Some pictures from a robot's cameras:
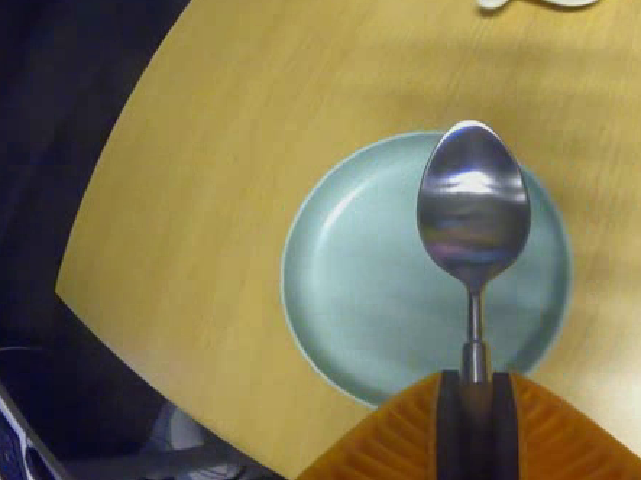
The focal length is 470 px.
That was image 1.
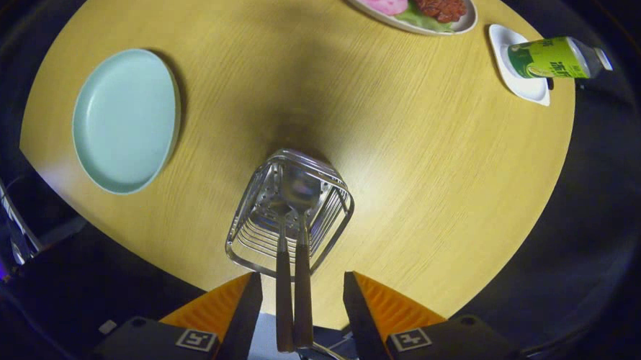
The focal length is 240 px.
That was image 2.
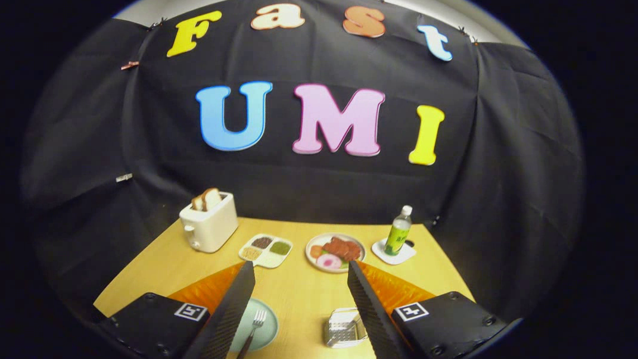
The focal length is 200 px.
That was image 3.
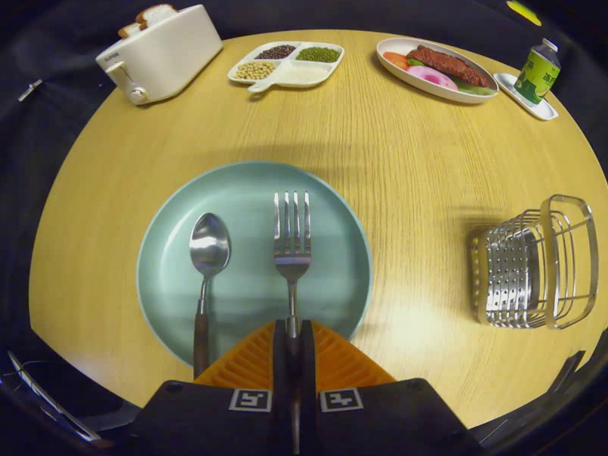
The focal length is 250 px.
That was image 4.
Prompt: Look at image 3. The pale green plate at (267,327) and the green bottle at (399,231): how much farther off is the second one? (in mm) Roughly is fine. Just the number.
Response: 216

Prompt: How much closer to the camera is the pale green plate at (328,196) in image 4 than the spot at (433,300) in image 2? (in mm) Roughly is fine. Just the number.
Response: 125

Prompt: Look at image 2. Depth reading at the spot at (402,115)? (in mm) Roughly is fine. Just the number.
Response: 241

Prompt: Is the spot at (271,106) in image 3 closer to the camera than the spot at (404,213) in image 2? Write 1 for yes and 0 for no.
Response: 0

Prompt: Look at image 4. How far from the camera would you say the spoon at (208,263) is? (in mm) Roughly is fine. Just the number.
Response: 203

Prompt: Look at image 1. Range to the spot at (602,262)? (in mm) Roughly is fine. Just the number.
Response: 259

